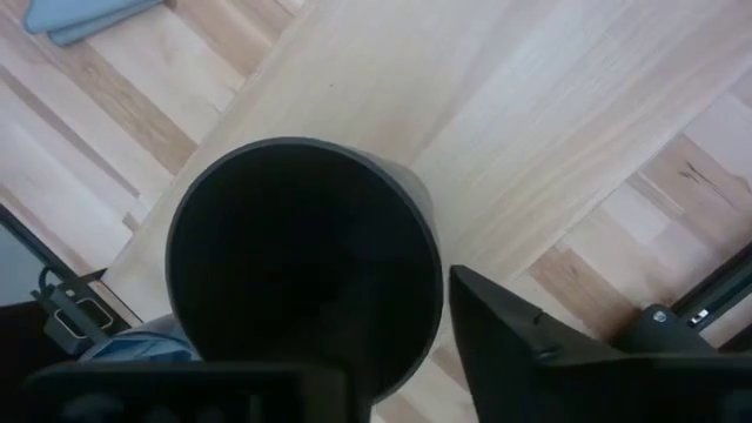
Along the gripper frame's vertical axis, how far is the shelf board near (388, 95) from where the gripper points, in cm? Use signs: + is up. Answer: 4.2
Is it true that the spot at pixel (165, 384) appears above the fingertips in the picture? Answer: no
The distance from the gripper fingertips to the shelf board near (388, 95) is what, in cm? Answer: 13.9
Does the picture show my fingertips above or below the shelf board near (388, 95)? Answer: below
